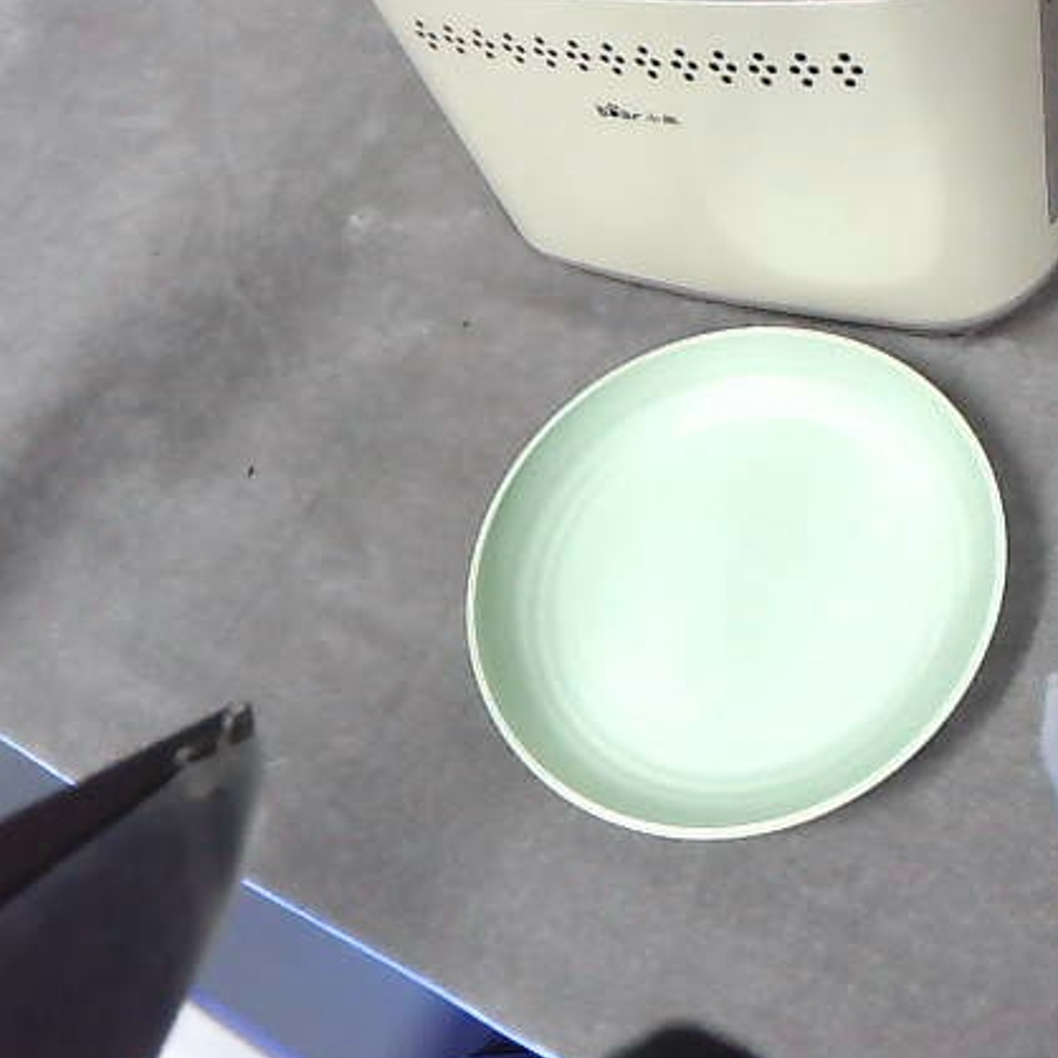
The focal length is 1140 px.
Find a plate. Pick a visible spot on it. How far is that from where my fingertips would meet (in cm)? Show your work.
Where the fingertips would meet: pixel (664, 735), depth: about 13.4 cm
Plate: pixel (735, 575), depth: about 42.4 cm
Forward = object depth - fingertip depth = 42.4 - 13.4 = 29.0 cm
Right of the fingertips: about 2.6 cm
Down from the fingertips: about -0.3 cm
Straight-line distance = sqrt(forward^2 + right^2 + down^2) = sqrt(29.0^2 + 2.6^2 + (-0.3)^2) = 29.1 cm
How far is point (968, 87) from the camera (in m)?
0.328
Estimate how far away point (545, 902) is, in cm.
39.6
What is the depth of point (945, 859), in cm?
36.3
